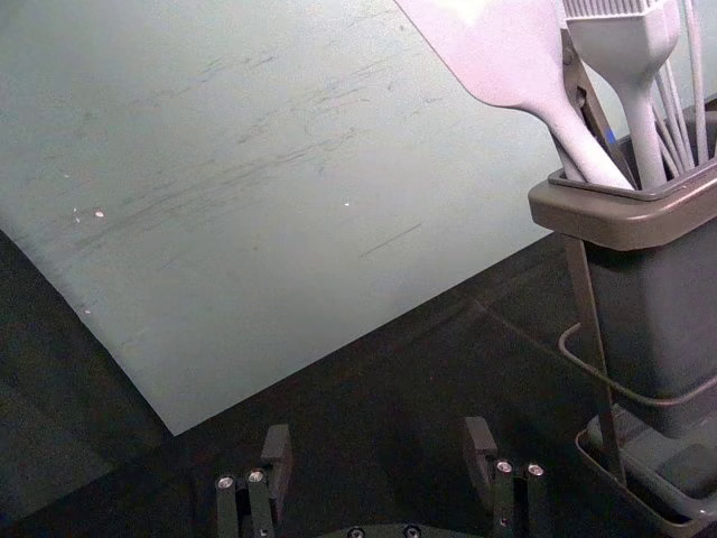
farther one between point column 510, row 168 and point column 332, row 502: Point column 510, row 168.
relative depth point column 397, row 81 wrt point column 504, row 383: 0.313 m.
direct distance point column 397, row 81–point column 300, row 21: 0.161 m.
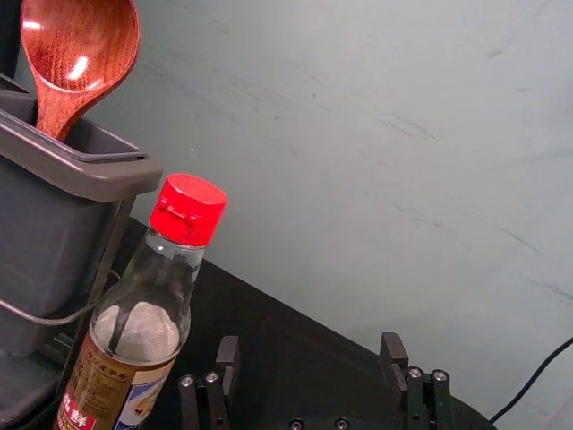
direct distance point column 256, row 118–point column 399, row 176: 0.296 m.
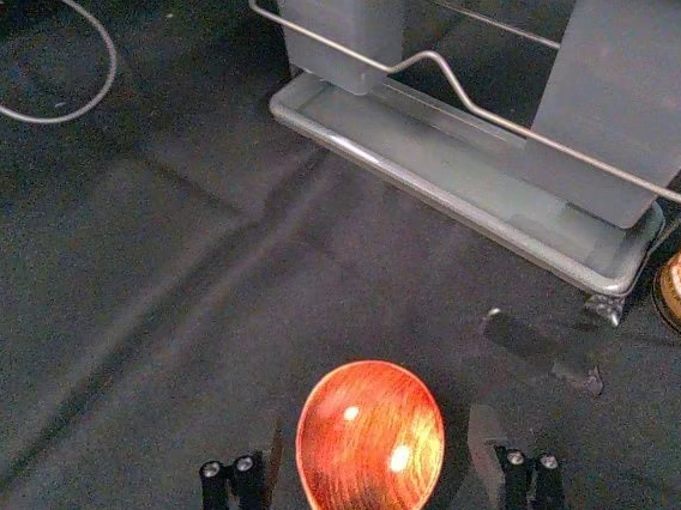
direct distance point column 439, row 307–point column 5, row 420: 0.227 m.
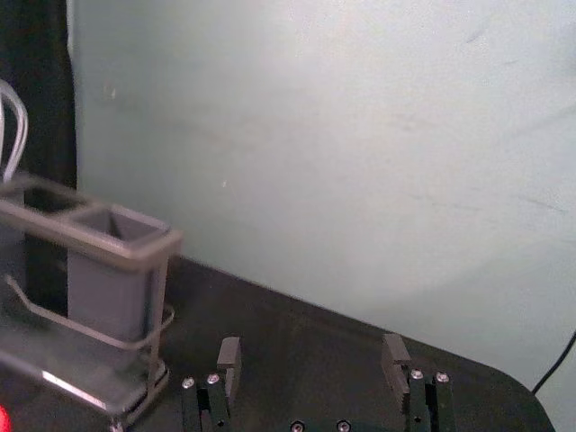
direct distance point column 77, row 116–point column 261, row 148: 0.495 m.
